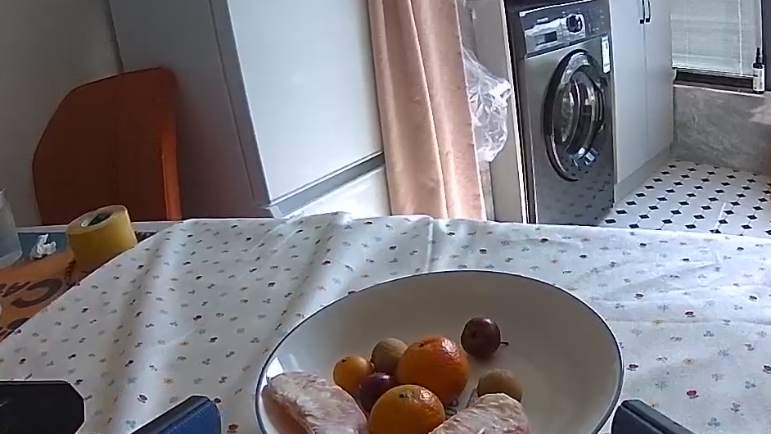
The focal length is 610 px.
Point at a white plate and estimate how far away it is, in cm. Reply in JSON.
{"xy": [561, 352], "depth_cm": 35.9}
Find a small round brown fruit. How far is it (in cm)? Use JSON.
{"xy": [498, 382], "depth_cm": 33.4}
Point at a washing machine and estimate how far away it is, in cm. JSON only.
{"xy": [561, 42], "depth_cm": 179.8}
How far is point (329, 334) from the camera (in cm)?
39.9
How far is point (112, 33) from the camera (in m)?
1.332
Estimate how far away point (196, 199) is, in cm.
129.5
